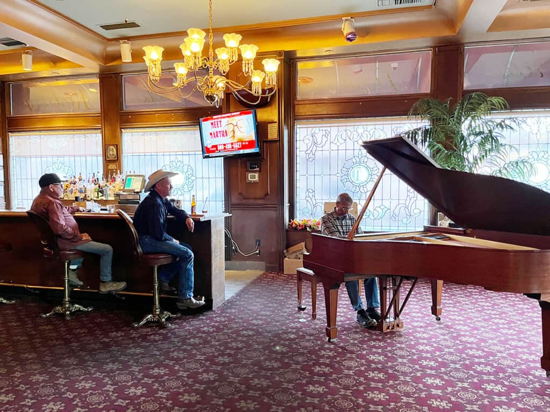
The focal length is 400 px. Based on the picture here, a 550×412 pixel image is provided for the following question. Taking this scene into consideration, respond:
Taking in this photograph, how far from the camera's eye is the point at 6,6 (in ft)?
15.6

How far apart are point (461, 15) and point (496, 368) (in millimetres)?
4022

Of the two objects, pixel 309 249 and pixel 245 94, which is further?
pixel 245 94

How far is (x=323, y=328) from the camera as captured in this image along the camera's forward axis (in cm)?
358

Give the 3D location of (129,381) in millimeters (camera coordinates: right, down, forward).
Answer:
(-964, 1163, 2646)

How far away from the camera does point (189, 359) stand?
298 centimetres

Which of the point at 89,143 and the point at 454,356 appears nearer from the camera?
the point at 454,356

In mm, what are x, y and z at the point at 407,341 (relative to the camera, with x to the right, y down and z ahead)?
(1086, 1116, 3271)

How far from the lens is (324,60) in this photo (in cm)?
601

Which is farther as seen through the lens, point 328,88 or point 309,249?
point 328,88

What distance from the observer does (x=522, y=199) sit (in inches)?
97.3

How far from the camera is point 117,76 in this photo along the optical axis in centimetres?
662

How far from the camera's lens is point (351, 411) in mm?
2270

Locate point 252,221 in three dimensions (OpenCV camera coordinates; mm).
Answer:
(-342, 235, 6125)

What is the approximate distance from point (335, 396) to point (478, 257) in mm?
1205

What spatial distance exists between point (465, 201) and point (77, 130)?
21.2 feet

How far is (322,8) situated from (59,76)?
15.4 ft

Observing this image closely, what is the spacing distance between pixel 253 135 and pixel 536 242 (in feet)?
12.8

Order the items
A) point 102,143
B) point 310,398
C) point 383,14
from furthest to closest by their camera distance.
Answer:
point 102,143 > point 383,14 > point 310,398

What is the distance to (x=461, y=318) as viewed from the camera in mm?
3867

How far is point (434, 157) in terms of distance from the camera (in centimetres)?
520

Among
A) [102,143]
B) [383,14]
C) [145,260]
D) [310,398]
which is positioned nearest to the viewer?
[310,398]

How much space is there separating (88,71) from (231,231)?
3.61 meters
